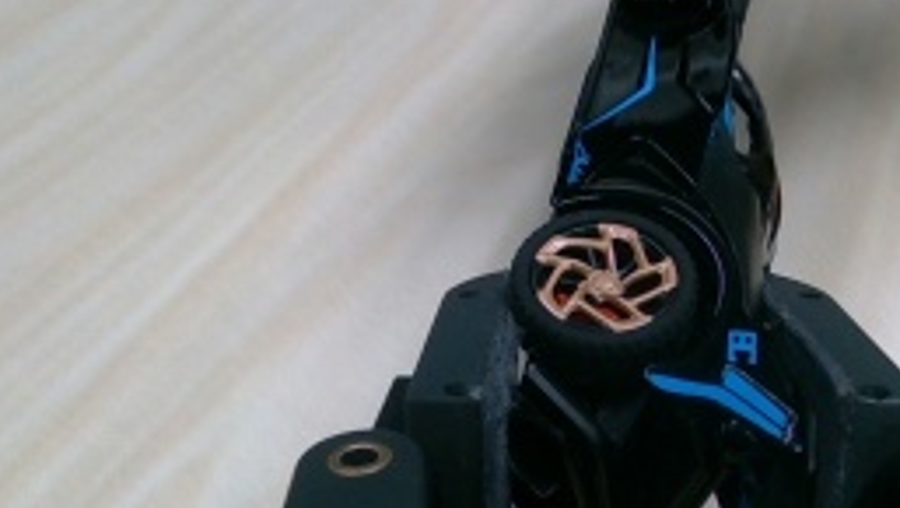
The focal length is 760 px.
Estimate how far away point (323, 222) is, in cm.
18.4
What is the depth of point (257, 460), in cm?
14.4
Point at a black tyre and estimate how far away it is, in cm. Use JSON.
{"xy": [604, 278], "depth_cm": 7.8}
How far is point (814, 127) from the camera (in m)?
0.211
